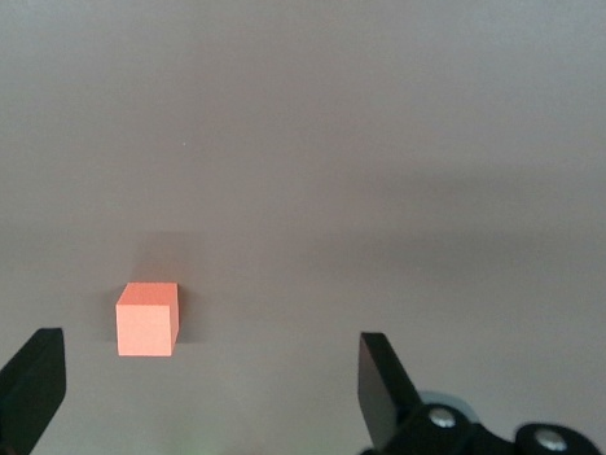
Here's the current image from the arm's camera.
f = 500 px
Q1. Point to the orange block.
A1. (148, 319)

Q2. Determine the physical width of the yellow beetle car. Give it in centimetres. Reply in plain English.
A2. The camera can't see the yellow beetle car from here.

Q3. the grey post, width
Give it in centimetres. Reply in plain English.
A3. I can't spot any grey post.

